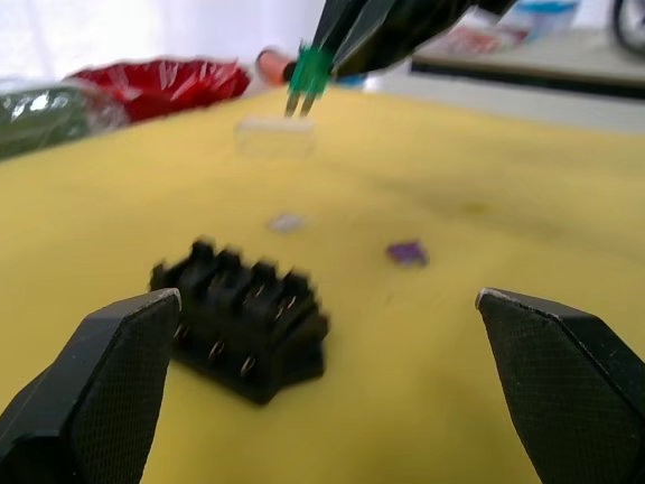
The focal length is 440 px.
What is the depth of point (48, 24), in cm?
70.1
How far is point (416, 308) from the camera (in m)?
0.206
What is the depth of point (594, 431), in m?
0.064
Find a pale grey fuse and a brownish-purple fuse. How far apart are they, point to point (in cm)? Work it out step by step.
Pale grey fuse: pixel (287, 223), depth ≈ 28.0 cm
Brownish-purple fuse: pixel (405, 252), depth ≈ 24.5 cm
Offset in the image plane ≈ 6.9 cm
Depth offset = 28.0 - 24.5 = 3.5 cm
Distance = sqrt(offset in the image plane^2 + depth offset^2) = sqrt(6.9^2 + 3.5^2) = 7.7 cm
